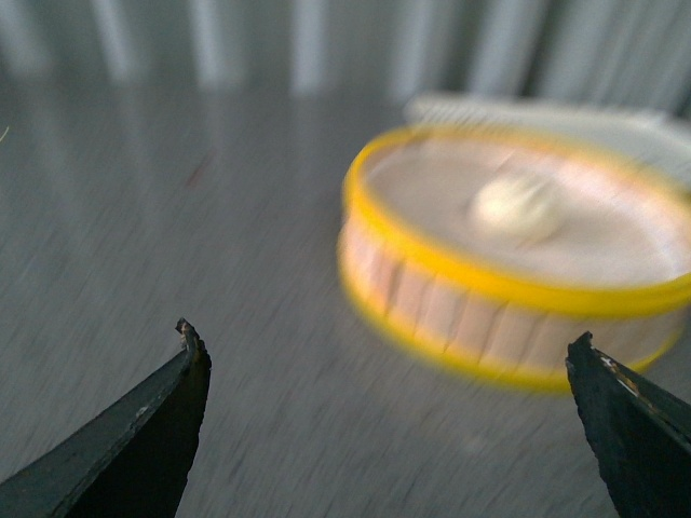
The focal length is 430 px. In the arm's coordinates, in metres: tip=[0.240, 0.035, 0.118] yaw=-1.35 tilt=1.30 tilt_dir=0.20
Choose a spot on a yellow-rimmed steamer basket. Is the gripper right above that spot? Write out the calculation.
Yellow-rimmed steamer basket: pixel (492, 307)
Spot straight below the gripper: (340, 497)
Offset right in the picture ≈ 0.064 m
Offset up in the picture ≈ 0.068 m
Picture right, in the arm's axes = (cos(yaw), sin(yaw)) = (cos(-1.35), sin(-1.35)) = (0.219, -0.976)
Picture up, in the arm's axes = (-sin(yaw), cos(yaw)) = (0.976, 0.219)
Move = offset right · picture right + offset up · picture up = 0.064 · (0.219, -0.976) + 0.068 · (0.976, 0.219) = (0.080, -0.048) m
Target = tip + move = (0.240, 0.035) + (0.080, -0.048) = (0.320, -0.013) m
Distance to move = √(0.080² + (-0.048)²) = 0.093 m
Lined up (within 0.02 m)? 0.093 ≥ 0.02, so no
